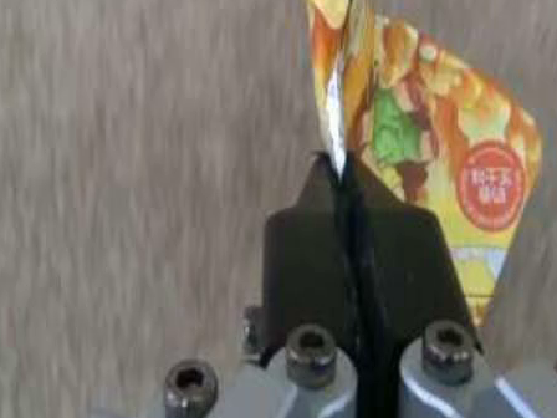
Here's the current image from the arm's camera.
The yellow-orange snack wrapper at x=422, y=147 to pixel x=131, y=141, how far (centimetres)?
Around 8.2 centimetres
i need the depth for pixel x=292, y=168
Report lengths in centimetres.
Around 16.9 centimetres
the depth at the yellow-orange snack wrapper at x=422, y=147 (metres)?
Around 0.153 metres
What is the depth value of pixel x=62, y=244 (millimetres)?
Around 172 millimetres
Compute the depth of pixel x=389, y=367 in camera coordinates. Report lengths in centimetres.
Around 10.3 centimetres
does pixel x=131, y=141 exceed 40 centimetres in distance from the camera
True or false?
False
